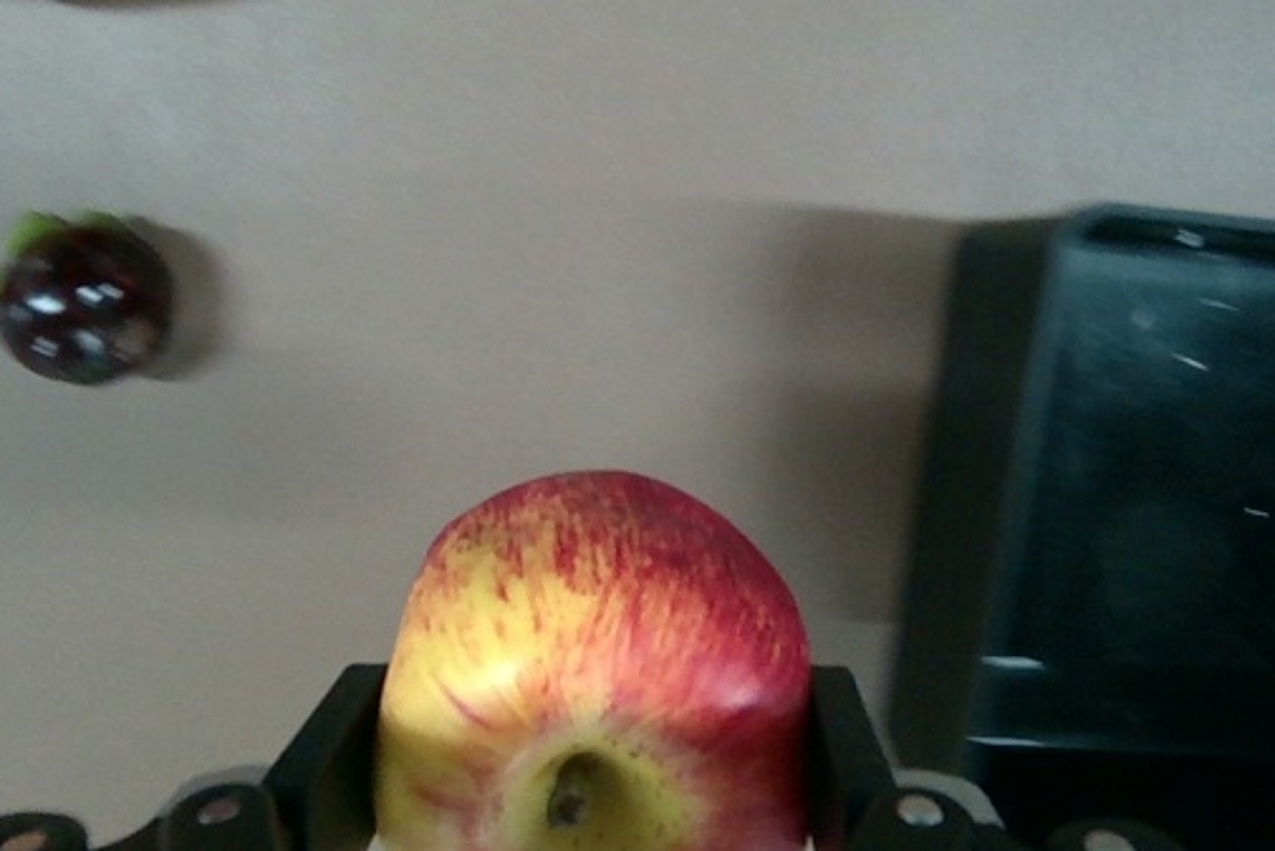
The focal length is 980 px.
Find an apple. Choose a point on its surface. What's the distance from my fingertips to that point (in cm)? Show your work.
Where the fingertips would meet: pixel (595, 742), depth ~ 16.4 cm
Apple: pixel (589, 763), depth ~ 14.0 cm
Forward = object depth - fingertip depth = 14.0 - 16.4 = -2.4 cm
Right of the fingertips ~ 0.1 cm
Down from the fingertips ~ -0.6 cm
Total distance = sqrt(forward**2 + right**2 + down**2) = sqrt((-2.4)**2 + 0.1**2 + (-0.6)**2) = 2.5 cm
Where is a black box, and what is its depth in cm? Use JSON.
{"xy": [1180, 614], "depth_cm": 44.5}
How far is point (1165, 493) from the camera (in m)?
0.432
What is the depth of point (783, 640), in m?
0.143
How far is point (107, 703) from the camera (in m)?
0.428
